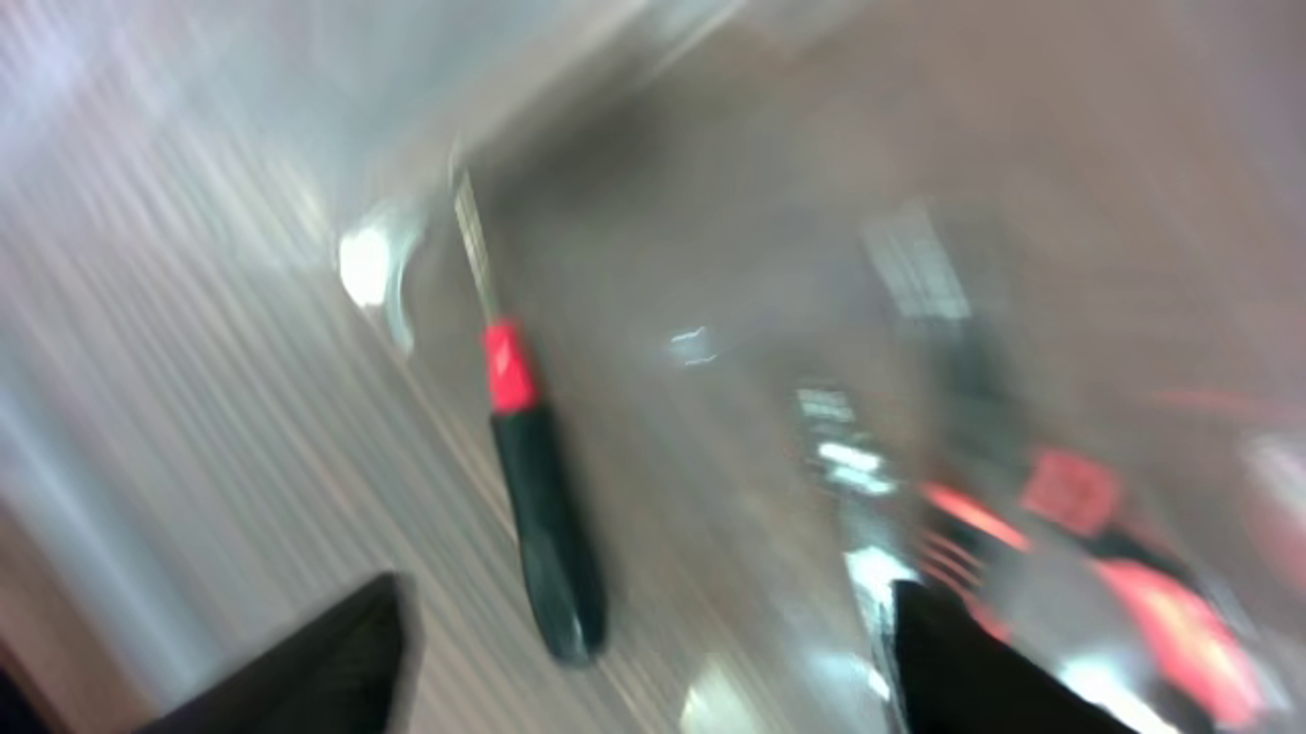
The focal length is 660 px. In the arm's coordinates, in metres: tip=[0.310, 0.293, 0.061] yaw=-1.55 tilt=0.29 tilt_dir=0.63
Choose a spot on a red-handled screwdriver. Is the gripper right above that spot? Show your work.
Red-handled screwdriver: pixel (560, 567)
Spot straight below the gripper: (705, 426)
Gap right in the image ≈ -0.037 m
Gap up in the image ≈ -0.036 m
Image right, in the arm's axes = (cos(yaw), sin(yaw)) = (cos(-1.55), sin(-1.55)) = (0.021, -1.000)
Image up, in the arm's axes = (-sin(yaw), cos(yaw)) = (1.000, 0.021)
Move = gap right × image right + gap up × image up = -0.037 × (0.021, -1.000) + (-0.036) × (1.000, 0.021) = (-0.037, 0.036) m
Goal = tip + move = (0.310, 0.293) + (-0.037, 0.036) = (0.273, 0.329) m
Distance to move = √((-0.037)² + 0.036²) = 0.052 m
Lined up (within 0.02 m)? 0.052 ≥ 0.02, so no
